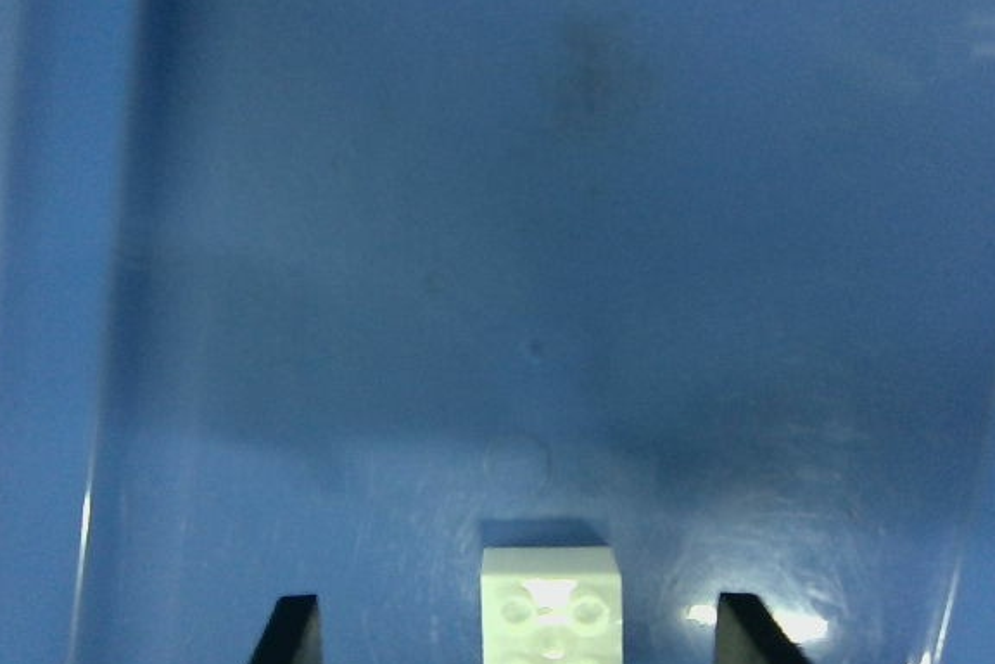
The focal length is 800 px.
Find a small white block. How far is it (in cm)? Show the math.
Position in the image: (551, 626)
Opposite edges: (482, 626), (622, 626)
Size in the image = 622 - 482 = 140 px
Actual size ≈ 3.3 cm
Distance from the camera = focal length × actual size / size in the image = 800 × 3.3 / 140 = 18.9 cm
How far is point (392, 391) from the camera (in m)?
0.206
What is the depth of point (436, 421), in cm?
20.6
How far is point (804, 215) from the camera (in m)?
0.196
